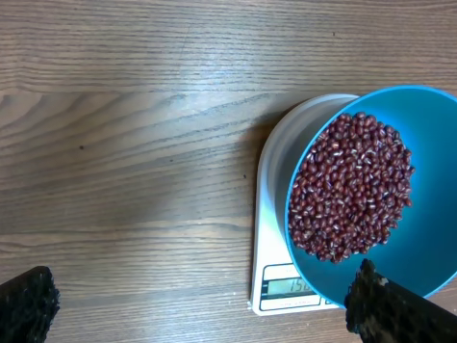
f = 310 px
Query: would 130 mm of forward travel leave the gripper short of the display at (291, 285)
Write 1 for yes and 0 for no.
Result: 1
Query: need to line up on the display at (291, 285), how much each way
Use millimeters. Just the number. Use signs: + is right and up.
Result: (+85, -169)
